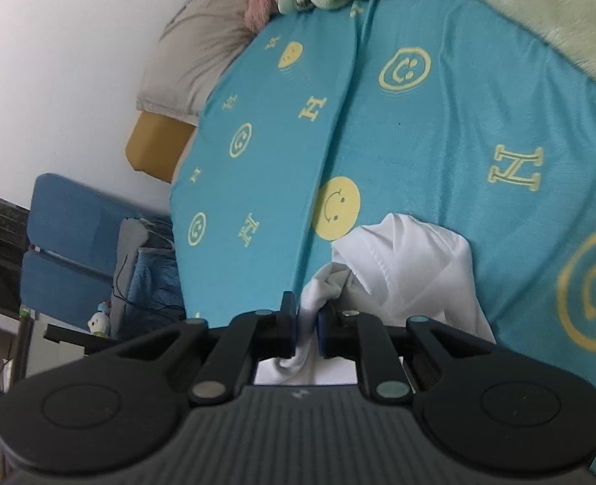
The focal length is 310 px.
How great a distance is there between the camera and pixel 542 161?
0.180 meters

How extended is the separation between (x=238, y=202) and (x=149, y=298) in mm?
681

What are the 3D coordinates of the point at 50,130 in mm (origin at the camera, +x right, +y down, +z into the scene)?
(-973, -415, 884)

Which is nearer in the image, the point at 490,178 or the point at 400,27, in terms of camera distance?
the point at 490,178

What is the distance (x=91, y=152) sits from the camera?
1.014m

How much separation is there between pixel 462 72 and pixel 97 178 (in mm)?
1301

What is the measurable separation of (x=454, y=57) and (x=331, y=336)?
32.8 centimetres

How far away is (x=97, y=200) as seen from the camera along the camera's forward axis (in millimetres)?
1108

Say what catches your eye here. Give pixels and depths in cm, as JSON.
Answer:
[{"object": "sheet", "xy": [445, 139], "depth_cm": 25.4}]

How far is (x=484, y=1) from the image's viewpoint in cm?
22.6

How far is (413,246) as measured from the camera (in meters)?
0.208

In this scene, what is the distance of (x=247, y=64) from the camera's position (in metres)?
0.726

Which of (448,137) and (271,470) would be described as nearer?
(271,470)

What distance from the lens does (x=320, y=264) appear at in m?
0.321

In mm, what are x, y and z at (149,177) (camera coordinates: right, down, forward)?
(-613, -260, 1170)

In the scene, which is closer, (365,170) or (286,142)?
(365,170)

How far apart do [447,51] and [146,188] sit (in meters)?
1.222

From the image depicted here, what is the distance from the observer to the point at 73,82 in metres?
0.823
